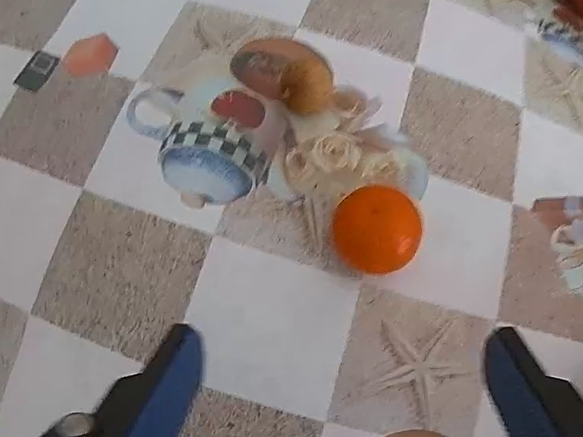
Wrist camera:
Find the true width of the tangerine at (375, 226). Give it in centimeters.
~3.6 cm.
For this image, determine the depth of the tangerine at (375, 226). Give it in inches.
~7.0 in.
